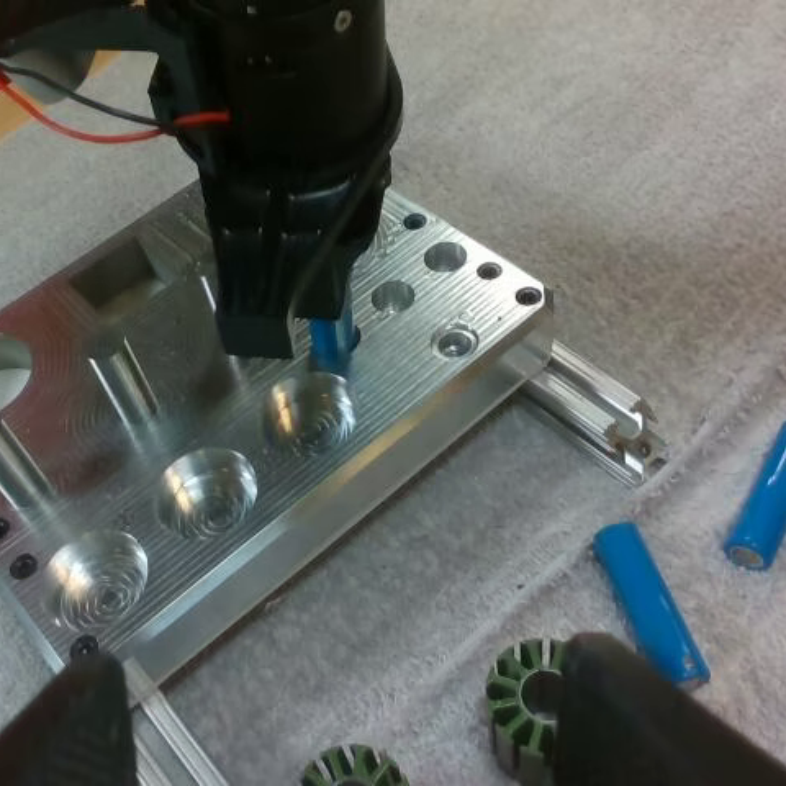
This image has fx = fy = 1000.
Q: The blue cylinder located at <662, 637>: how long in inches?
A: Around 2.5 in, longest side.
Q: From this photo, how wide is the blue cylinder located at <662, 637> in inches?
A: 0.7 in, roughly.
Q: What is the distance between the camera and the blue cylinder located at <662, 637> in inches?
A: About 14.2 in from the camera.
